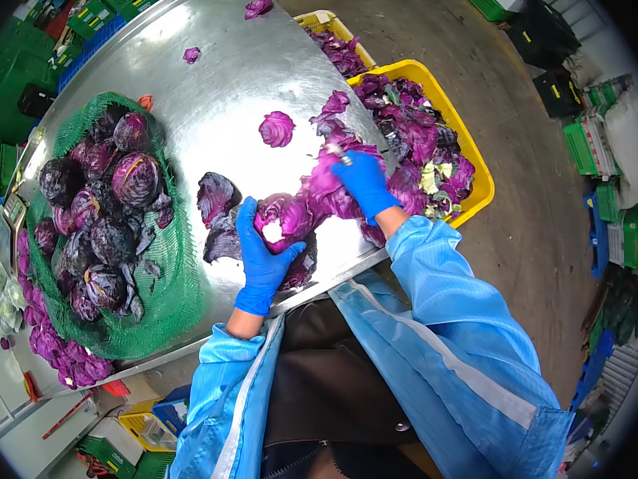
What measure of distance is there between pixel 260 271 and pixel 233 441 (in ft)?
0.845

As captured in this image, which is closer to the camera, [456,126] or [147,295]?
[147,295]

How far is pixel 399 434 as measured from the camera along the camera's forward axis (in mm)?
138

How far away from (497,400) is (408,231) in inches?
10.03

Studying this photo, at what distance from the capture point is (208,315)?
0.517 meters

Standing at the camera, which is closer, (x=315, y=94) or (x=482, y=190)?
(x=315, y=94)

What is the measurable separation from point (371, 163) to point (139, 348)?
650 millimetres

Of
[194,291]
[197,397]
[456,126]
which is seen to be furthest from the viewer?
[456,126]

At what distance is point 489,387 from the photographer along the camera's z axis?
0.132m

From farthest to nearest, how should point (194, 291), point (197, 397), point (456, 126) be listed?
1. point (456, 126)
2. point (194, 291)
3. point (197, 397)

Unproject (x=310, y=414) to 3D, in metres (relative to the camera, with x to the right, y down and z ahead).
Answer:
(-0.006, 0.151, 0.173)

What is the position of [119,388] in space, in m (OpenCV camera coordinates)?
(-1.686, 1.296, 1.271)

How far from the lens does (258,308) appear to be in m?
0.376

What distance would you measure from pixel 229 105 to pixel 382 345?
0.559 m

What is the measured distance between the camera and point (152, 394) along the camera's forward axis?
135.9 centimetres

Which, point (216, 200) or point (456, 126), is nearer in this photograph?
point (216, 200)

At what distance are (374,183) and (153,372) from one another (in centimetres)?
195.8

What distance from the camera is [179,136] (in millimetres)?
492

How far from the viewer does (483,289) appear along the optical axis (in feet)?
0.853

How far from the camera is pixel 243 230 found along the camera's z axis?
379 millimetres

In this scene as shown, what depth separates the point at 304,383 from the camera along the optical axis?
0.219 meters

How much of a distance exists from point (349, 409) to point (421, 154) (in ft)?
2.308

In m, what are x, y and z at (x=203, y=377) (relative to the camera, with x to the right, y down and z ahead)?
(-0.173, 0.210, 0.298)
